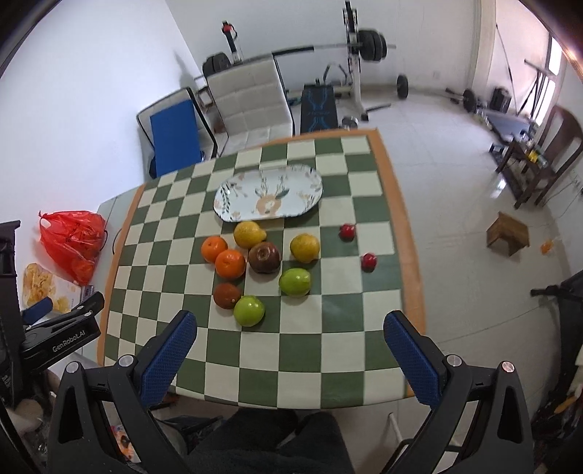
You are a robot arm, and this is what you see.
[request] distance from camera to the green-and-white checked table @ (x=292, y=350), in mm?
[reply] 417mm.
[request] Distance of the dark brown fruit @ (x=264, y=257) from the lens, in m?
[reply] 0.452m.
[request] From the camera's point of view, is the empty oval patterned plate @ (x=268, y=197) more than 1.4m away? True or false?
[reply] False.
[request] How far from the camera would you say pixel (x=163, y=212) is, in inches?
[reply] 25.6in.
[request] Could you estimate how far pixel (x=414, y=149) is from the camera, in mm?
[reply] 1462mm.
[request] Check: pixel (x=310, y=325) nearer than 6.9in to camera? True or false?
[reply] False.
